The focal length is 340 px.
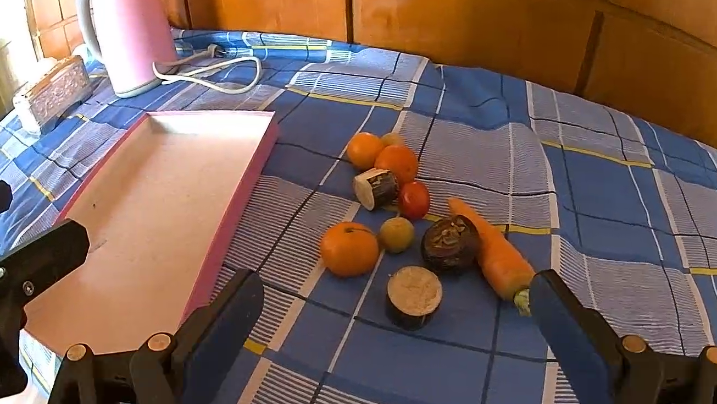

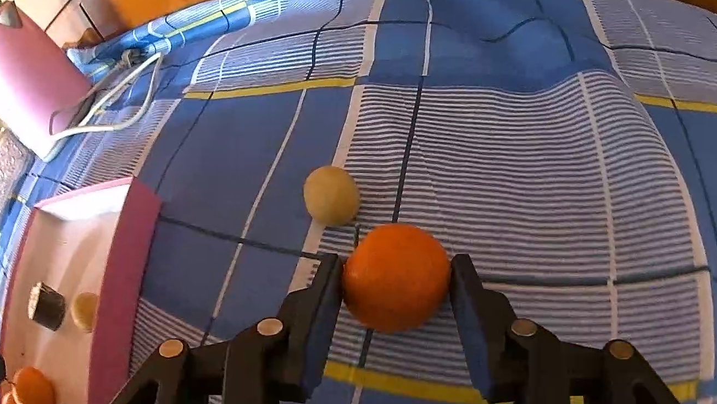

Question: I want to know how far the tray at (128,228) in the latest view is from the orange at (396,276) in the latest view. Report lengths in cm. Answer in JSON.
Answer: {"result_cm": 16.2}

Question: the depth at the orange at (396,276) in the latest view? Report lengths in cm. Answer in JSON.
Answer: {"result_cm": 9.9}

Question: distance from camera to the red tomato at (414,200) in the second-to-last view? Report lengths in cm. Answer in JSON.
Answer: {"result_cm": 27.3}

